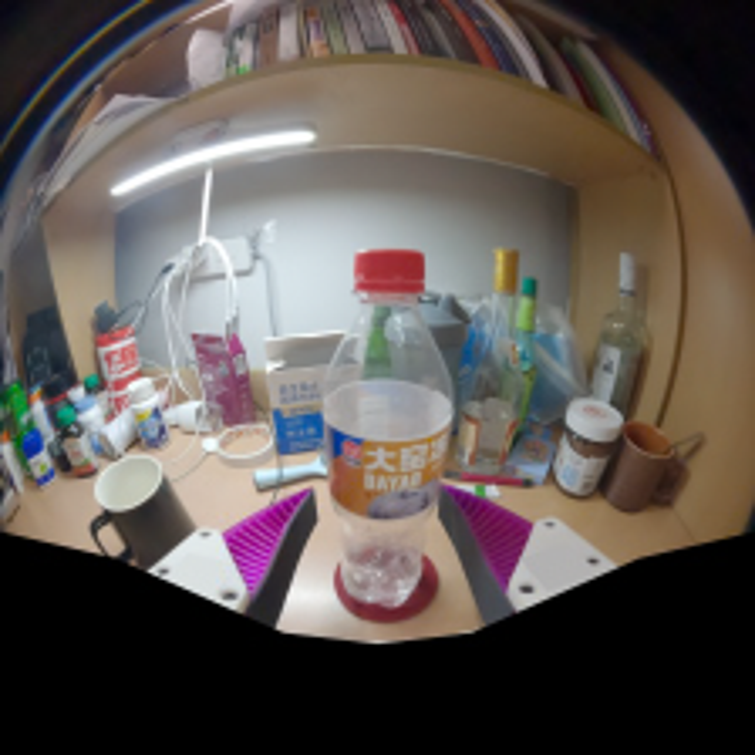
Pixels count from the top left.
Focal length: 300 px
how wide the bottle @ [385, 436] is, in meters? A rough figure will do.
0.05 meters

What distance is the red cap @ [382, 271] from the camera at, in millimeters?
110 millimeters

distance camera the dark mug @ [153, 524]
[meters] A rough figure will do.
0.17 meters

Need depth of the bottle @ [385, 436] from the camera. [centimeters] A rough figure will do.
12 centimeters

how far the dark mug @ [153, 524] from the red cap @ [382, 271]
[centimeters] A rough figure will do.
27 centimeters

